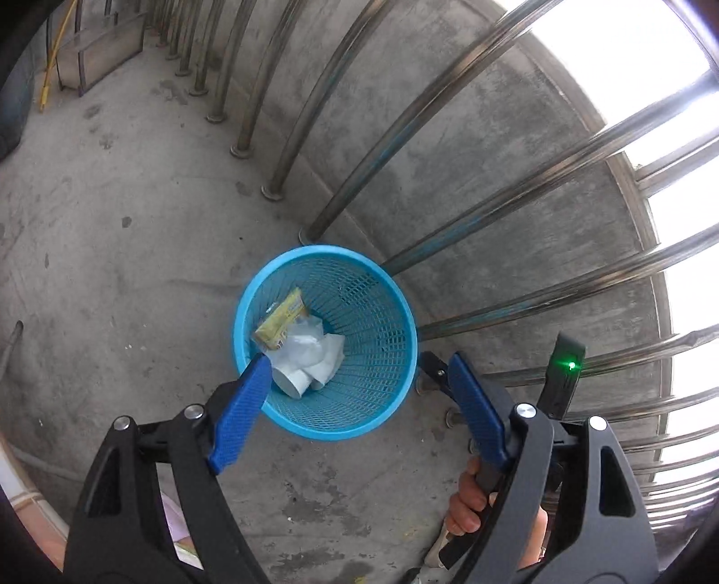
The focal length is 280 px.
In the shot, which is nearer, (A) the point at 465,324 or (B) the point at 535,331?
(A) the point at 465,324

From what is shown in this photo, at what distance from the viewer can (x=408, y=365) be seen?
0.38 meters

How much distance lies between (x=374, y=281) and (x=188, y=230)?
39.8 centimetres

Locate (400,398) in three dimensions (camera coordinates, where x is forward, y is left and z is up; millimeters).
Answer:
(358, -55, -155)

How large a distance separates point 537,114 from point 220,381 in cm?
68.2

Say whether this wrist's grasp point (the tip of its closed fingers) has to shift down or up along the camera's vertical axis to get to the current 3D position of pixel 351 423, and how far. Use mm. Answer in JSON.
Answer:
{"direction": "down", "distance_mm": 151}

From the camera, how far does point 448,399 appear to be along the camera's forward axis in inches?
26.59

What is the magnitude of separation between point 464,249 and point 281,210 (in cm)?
40.8

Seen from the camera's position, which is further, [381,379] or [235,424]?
[381,379]

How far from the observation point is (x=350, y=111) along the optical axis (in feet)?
1.57

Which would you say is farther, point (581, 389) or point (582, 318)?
point (581, 389)

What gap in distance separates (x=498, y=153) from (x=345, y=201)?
273 millimetres

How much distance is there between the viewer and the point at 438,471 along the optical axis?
597 mm

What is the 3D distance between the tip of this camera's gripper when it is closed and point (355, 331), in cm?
35.3

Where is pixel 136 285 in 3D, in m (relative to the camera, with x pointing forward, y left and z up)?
(0.401, 0.429, 0.002)

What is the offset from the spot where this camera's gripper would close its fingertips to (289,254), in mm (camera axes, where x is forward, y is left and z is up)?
(216, 92, 75)

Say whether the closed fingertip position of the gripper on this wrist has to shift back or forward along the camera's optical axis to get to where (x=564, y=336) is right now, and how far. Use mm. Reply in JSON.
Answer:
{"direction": "forward", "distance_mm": 36}

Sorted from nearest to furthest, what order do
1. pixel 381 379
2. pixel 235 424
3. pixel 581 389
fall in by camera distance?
pixel 235 424 → pixel 381 379 → pixel 581 389

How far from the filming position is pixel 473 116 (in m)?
0.35

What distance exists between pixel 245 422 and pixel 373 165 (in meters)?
0.38

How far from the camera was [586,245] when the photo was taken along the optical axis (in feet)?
1.13

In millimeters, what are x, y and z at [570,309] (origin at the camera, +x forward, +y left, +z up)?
(427, -409, -46)

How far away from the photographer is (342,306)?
0.48 m

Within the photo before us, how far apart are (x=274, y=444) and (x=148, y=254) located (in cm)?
44.6

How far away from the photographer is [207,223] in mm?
507

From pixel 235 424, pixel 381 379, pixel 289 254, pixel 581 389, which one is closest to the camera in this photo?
pixel 235 424

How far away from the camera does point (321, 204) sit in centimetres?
65.4
